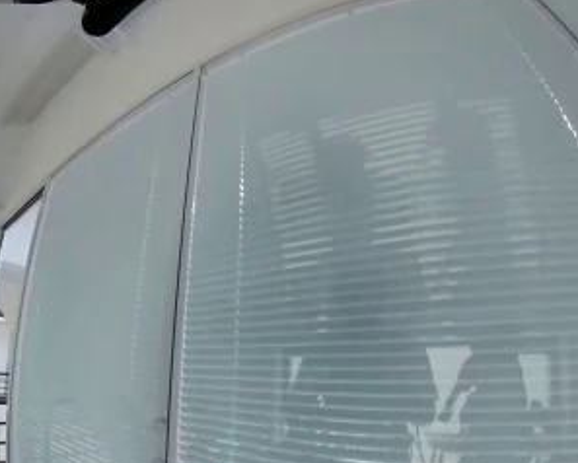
farther one between the point at [460, 185] and the point at [121, 185] ... the point at [121, 185]
camera range to the point at [207, 230] ... 760 millimetres
the point at [59, 388] depth (from camera) ... 759 millimetres
measured depth of the point at [166, 448] ... 526 millimetres
